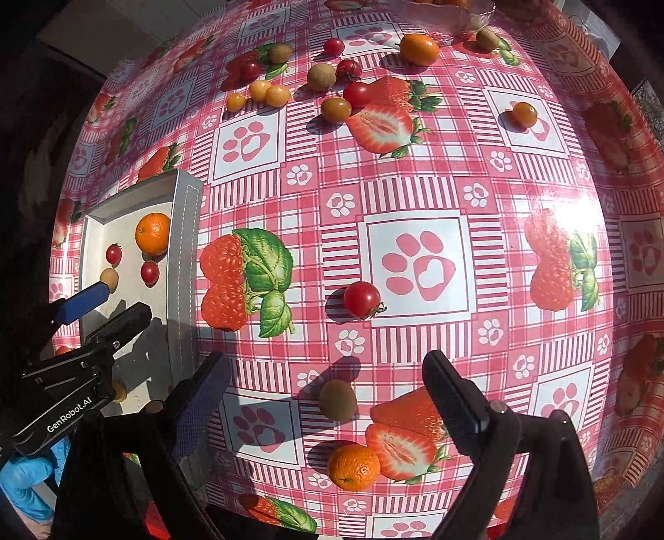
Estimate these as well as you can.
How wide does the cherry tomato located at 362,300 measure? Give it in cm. 2.2 cm
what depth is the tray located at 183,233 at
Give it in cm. 18.0 cm
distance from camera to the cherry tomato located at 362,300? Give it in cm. 15.0 cm
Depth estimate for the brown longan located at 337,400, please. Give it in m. 0.148 m
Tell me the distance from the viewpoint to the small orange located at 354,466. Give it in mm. 136 mm
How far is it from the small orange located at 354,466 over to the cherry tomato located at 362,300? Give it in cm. 11.1 cm
